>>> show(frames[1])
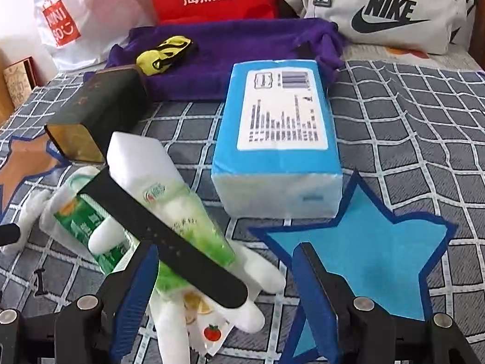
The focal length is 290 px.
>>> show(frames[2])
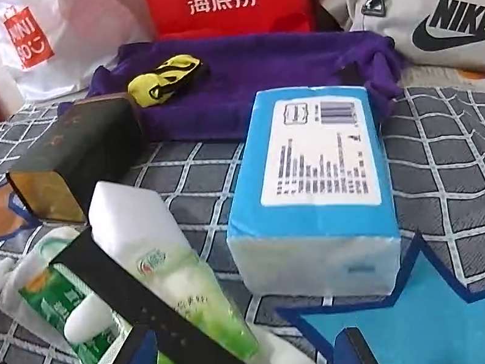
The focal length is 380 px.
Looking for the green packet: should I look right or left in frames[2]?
left
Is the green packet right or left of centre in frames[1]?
left
